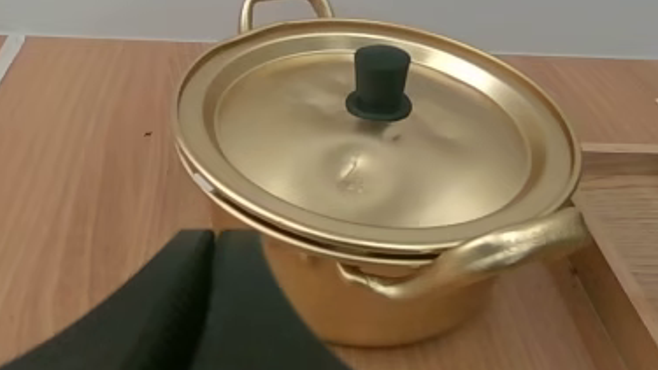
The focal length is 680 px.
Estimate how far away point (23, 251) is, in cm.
30.9
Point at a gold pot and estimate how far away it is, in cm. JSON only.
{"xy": [402, 165], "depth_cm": 26.0}
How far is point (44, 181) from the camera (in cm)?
35.2
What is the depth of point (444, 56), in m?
0.344
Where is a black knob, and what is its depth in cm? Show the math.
Position in the image: (378, 99)
Opposite edges: (379, 46), (379, 120)
Apparent size = 120 - 46 = 74 px
Actual size: about 3.0 cm
Depth = focal length * actual size / apparent size = 680 * 3.0 / 74 = 27.6 cm
